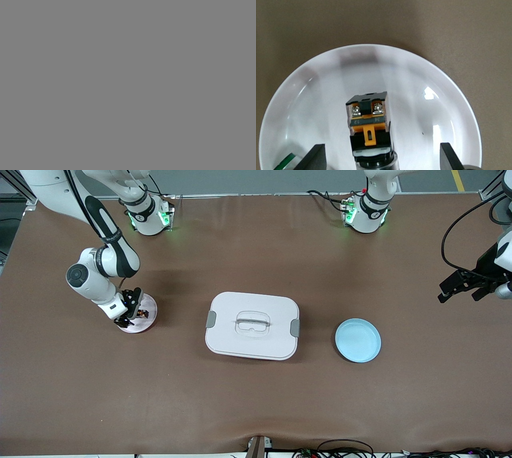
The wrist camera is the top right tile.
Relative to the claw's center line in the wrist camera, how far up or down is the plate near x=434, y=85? 52 millimetres up
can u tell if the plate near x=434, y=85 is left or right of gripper right
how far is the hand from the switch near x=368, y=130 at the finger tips 33 millimetres
